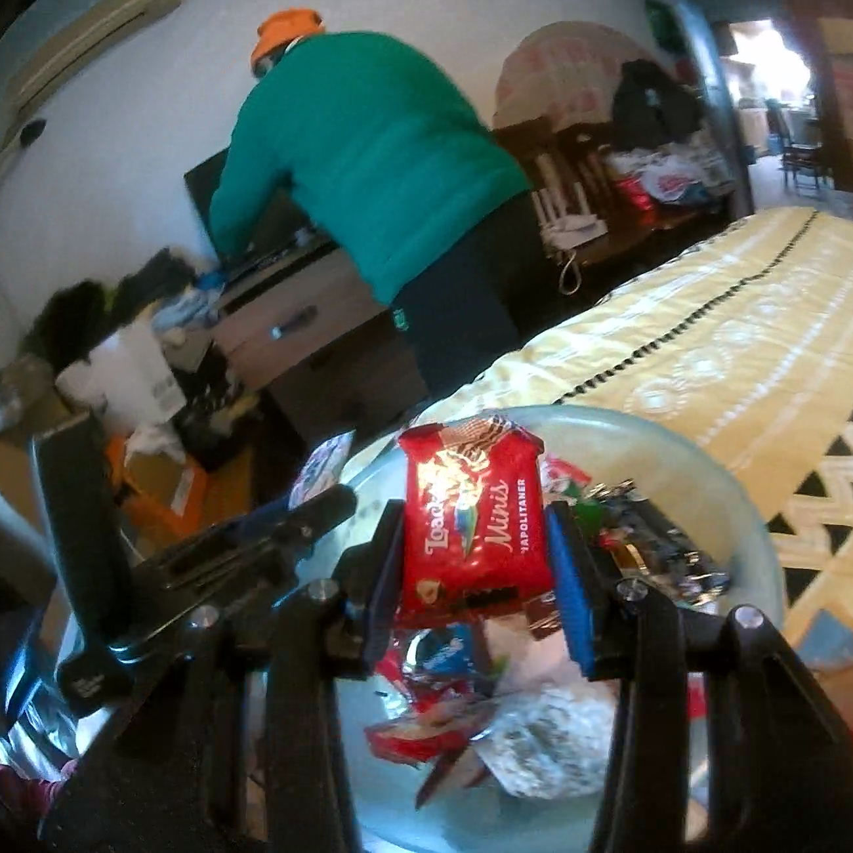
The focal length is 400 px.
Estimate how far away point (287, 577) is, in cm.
13.0
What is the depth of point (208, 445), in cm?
96.2
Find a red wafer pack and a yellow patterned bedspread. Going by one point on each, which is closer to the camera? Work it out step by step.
Red wafer pack: at (476, 558), depth: about 10.7 cm
Yellow patterned bedspread: at (804, 344), depth: about 43.3 cm
Compare the depths: 10.7 < 43.3
Answer: red wafer pack
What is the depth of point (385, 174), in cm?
52.2
